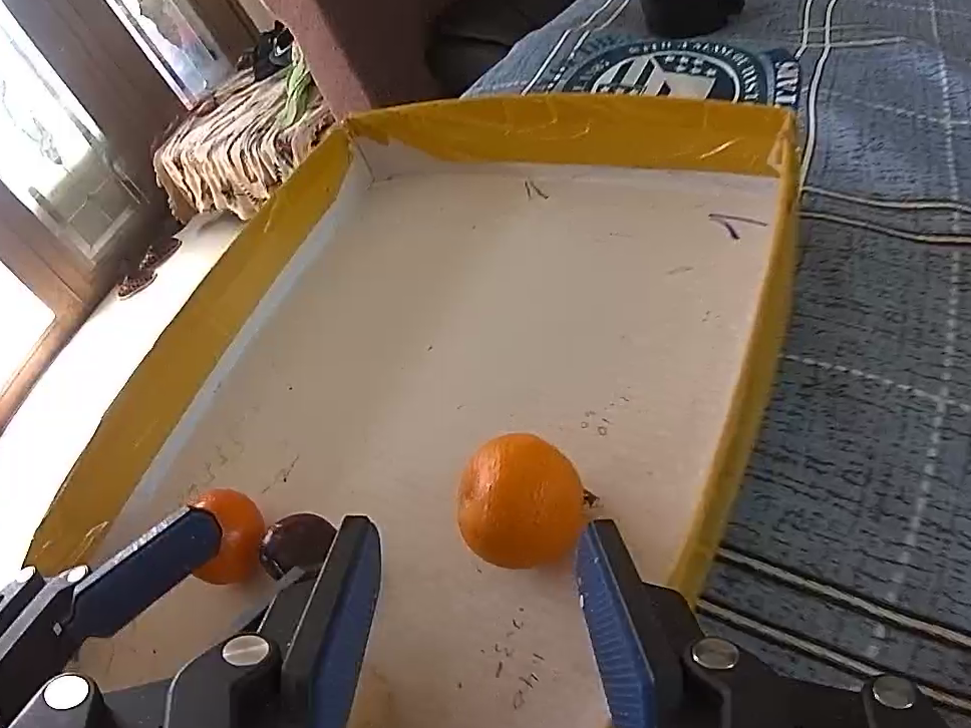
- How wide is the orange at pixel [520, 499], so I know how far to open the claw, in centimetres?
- About 3.4 centimetres.
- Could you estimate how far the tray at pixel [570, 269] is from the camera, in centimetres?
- 23.9 centimetres from the camera.
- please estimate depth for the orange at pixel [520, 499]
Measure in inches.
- Close to 6.1 inches.
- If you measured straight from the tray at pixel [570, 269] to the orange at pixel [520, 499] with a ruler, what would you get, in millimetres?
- I'd say 115 millimetres.
